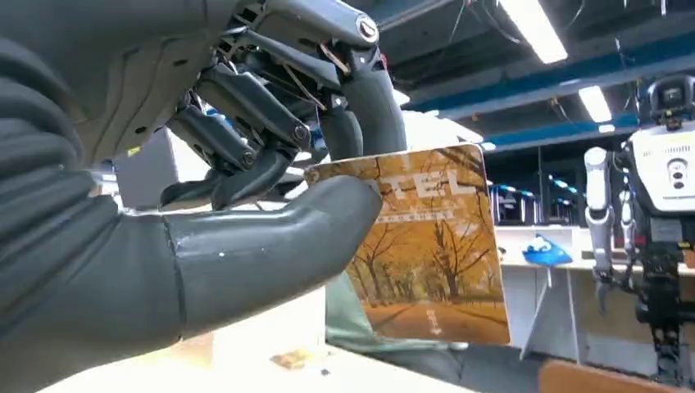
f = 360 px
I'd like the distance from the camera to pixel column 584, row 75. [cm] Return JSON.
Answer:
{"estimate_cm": 355.1}
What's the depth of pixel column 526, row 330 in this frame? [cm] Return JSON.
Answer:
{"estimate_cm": 272.8}
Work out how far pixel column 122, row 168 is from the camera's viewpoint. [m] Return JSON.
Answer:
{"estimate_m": 0.726}
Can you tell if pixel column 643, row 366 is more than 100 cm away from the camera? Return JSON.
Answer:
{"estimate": true}
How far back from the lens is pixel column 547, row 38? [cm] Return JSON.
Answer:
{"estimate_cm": 275.4}
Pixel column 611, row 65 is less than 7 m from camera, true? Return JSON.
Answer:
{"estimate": true}
